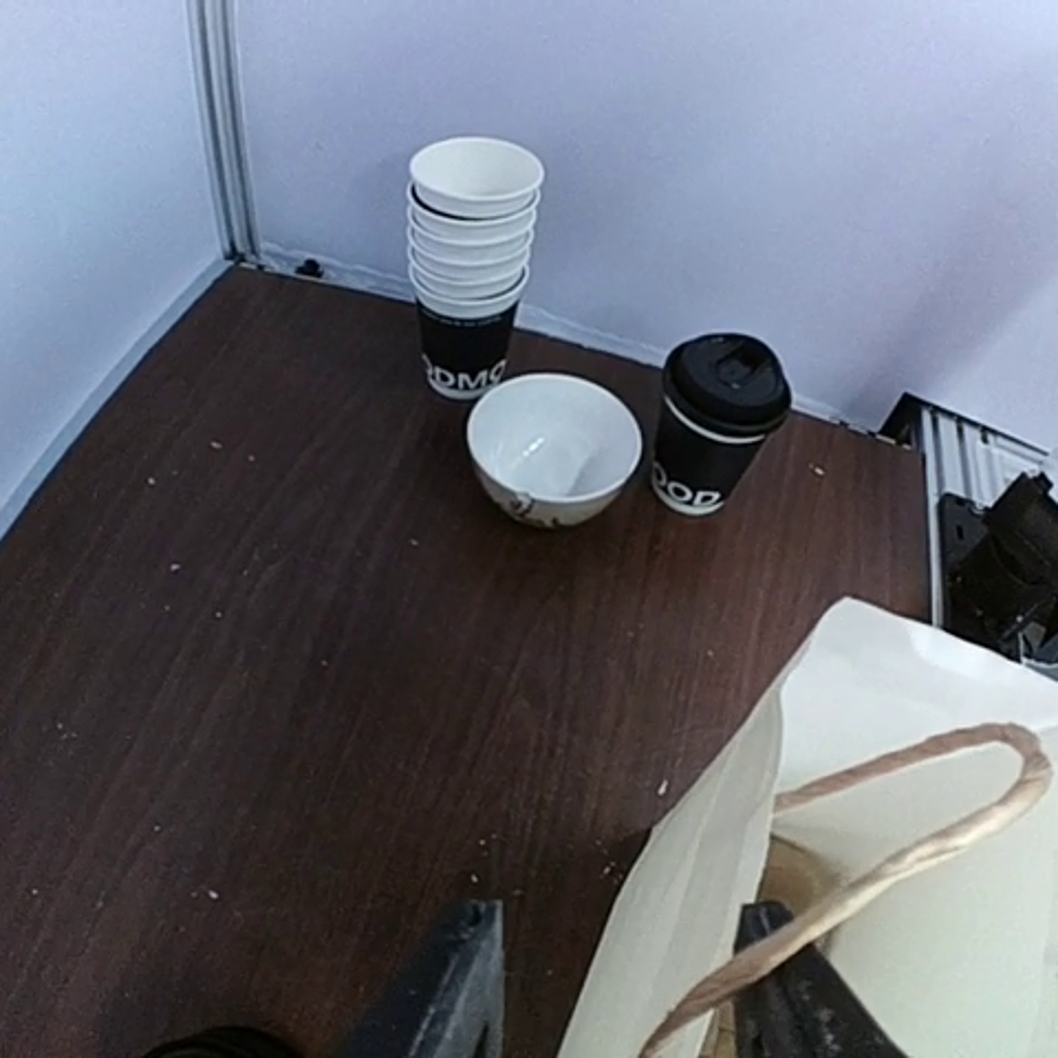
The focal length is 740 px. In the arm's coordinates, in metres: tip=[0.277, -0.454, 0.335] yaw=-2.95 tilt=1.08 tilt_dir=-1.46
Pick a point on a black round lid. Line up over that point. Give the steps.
Black round lid: at (728, 375)
Going straight down, the gripper lands at: (531, 1005)
Offset right in the image ≈ 0.098 m
Offset up in the image ≈ 0.363 m
Image right, in the arm's axes = (cos(yaw), sin(yaw)) = (cos(-2.95), sin(-2.95)) = (-0.982, -0.190)
Image up, in the arm's axes = (-sin(yaw), cos(yaw)) = (0.190, -0.982)
Move = offset right × image right + offset up × image up = 0.098 × (-0.982, -0.190) + 0.363 × (0.190, -0.982) = (-0.027, -0.375) m
Target = tip + move = (0.277, -0.454) + (-0.027, -0.375) = (0.250, -0.829) m
Length of the move = √((-0.027)² + (-0.375)²) = 0.376 m
Lined up before the move (within 0.02 m)? 0.376 ≥ 0.02, so no
